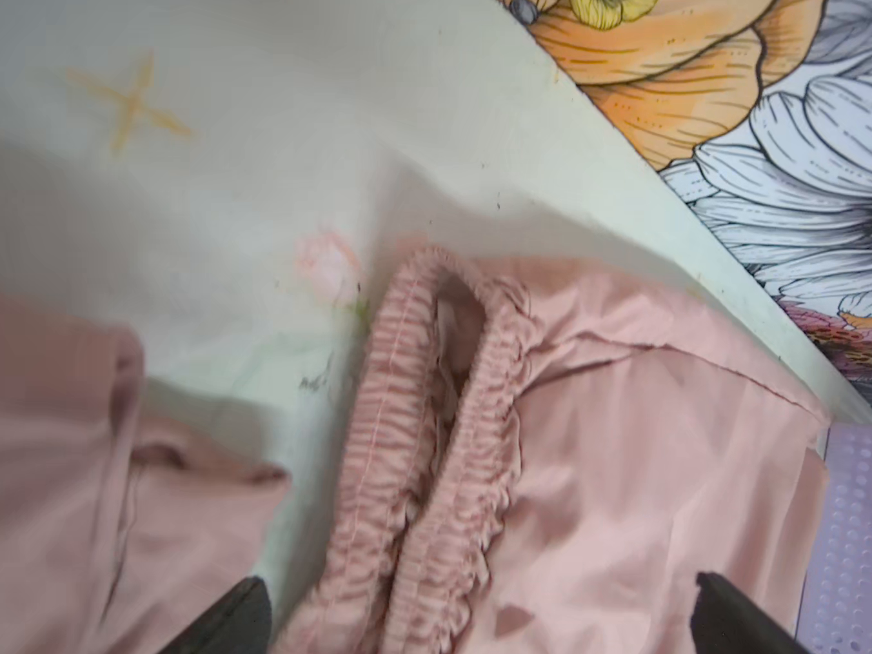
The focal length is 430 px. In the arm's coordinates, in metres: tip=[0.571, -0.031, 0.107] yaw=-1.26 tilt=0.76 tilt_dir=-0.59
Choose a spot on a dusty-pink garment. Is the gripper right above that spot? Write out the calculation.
Dusty-pink garment: pixel (71, 525)
Spot straight below the gripper: (346, 501)
Error right in the picture ≈ -0.073 m
Error up in the picture ≈ 0.013 m, ignoring height (the point only appears below the landing spot because of the viewpoint)
Picture right, in the arm's axes = (cos(yaw), sin(yaw)) = (cos(-1.26), sin(-1.26)) = (0.306, -0.952)
Picture up, in the arm's axes = (-sin(yaw), cos(yaw)) = (0.952, 0.306)
Move = error right × picture right + error up × picture up = -0.073 × (0.306, -0.952) + 0.013 × (0.952, 0.306) = (-0.010, 0.073) m
Goal = tip + move = (0.571, -0.031) + (-0.010, 0.073) = (0.561, 0.042) m
Distance to move = √((-0.010)² + 0.073²) = 0.074 m
Lined up (within 0.02 m)? 0.074 ≥ 0.02, so no
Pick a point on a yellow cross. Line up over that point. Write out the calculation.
Yellow cross: pixel (132, 103)
Spot straight below the gripper: (346, 501)
Error right in the picture ≈ -0.059 m
Error up in the picture ≈ 0.120 m
Picture right, in the arm's axes = (cos(yaw), sin(yaw)) = (cos(-1.26), sin(-1.26)) = (0.306, -0.952)
Picture up, in the arm's axes = (-sin(yaw), cos(yaw)) = (0.952, 0.306)
Move = error right × picture right + error up × picture up = -0.059 × (0.306, -0.952) + 0.120 × (0.952, 0.306) = (0.096, 0.093) m
Goal = tip + move = (0.571, -0.031) + (0.096, 0.093) = (0.667, 0.062) m
Distance to move = √(0.096² + 0.093²) = 0.134 m
Lined up before the move (within 0.02 m)? 0.134 ≥ 0.02, so no
